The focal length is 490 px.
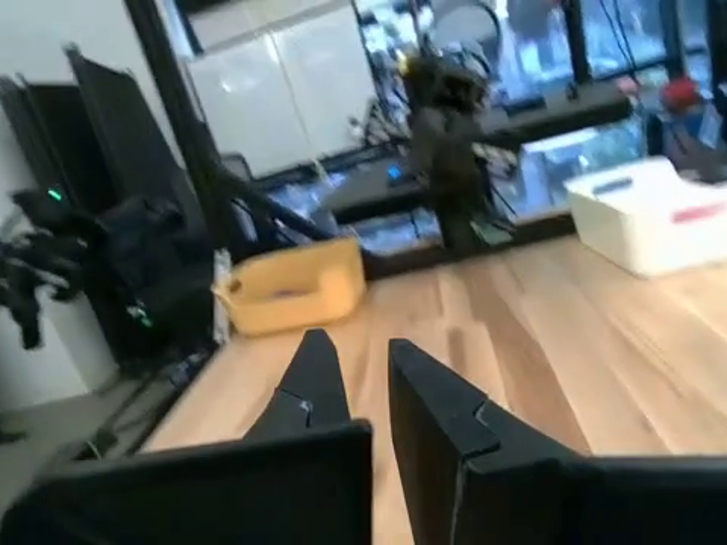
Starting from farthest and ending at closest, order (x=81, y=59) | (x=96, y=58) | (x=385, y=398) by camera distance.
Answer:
(x=96, y=58) → (x=81, y=59) → (x=385, y=398)

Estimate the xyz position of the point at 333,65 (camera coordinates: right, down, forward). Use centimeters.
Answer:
(-19.3, -134.2, 318.5)

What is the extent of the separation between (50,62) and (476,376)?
3.273 metres

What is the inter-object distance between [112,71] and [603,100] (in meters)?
2.785

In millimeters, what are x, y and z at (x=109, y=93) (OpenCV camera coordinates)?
(-1396, -988, 2650)

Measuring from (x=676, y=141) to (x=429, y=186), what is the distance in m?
2.723

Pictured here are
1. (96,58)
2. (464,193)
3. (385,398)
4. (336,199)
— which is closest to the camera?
(385,398)

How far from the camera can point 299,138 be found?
335.7cm

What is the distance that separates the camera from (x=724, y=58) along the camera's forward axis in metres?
2.005

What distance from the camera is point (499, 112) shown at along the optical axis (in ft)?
3.856

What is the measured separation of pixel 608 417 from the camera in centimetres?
35.8

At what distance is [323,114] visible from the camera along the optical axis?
328.3 centimetres

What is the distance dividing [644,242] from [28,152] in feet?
9.998

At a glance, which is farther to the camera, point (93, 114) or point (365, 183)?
point (93, 114)

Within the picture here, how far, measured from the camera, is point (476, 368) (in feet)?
1.527

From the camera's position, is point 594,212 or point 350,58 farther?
point 350,58

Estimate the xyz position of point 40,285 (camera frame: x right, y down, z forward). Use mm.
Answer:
(-490, 19, 726)

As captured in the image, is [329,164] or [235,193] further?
[329,164]

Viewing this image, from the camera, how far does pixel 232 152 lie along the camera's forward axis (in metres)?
3.430

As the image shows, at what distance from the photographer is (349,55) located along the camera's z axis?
315.9 cm

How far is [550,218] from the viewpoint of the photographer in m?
0.771

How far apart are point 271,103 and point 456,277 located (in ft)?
9.627

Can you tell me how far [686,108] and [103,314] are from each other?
129.40 inches
